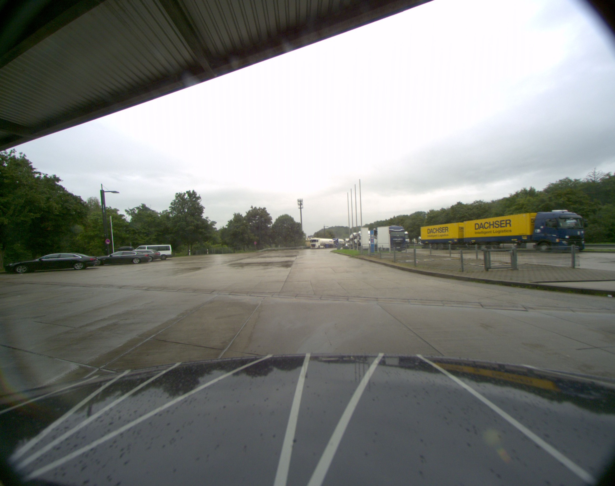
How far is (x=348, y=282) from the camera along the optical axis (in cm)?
904

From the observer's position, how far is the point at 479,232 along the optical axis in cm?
2716

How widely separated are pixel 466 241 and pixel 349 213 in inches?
666

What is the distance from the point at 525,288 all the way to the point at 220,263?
20.1 m

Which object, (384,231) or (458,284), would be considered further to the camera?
(384,231)

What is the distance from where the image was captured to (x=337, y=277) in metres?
10.3

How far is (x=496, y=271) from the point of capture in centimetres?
870

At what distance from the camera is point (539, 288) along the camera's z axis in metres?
6.26

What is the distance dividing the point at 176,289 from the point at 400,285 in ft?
28.0

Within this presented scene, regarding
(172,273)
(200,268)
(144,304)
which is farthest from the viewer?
(200,268)

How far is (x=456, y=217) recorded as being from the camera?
50668mm

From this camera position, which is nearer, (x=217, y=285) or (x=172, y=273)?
(x=217, y=285)

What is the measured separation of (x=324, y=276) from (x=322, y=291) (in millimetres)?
3212

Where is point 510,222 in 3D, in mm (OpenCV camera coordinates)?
(21902, -2466, 23501)

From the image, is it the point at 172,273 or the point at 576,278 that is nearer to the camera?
the point at 576,278

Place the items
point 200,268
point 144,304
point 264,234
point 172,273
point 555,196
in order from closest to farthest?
point 144,304 → point 172,273 → point 200,268 → point 555,196 → point 264,234

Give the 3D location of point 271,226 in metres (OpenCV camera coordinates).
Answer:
(-10.97, -5.59, 63.38)

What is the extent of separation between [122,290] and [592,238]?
172 feet

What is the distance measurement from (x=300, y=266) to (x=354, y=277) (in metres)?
6.03

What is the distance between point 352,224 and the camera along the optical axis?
1338 inches

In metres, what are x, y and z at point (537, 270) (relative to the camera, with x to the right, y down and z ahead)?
(9.72, 1.05, 9.17)

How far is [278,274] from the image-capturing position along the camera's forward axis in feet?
38.3

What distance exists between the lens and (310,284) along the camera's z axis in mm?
8800
